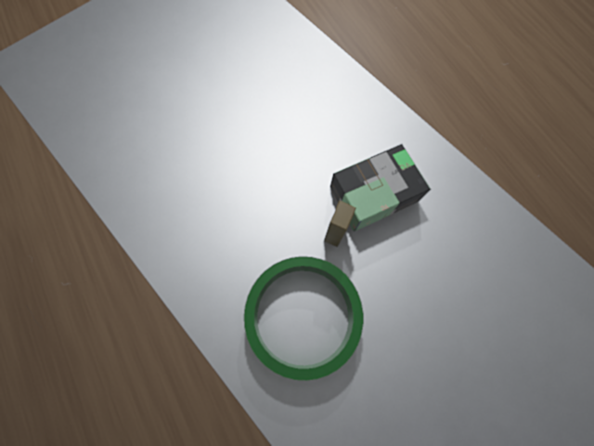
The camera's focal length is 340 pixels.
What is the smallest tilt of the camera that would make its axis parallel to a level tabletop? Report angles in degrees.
72

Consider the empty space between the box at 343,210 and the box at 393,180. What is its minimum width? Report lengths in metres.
0.004

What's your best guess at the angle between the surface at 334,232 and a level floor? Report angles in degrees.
90

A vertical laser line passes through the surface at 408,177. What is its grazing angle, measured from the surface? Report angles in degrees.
90

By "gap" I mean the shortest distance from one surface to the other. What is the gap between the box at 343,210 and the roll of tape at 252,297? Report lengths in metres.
0.020

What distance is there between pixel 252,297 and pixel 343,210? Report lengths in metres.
0.097

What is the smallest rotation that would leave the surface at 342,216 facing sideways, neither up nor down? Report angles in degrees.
90

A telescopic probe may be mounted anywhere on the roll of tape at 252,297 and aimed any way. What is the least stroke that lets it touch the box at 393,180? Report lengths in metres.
0.041

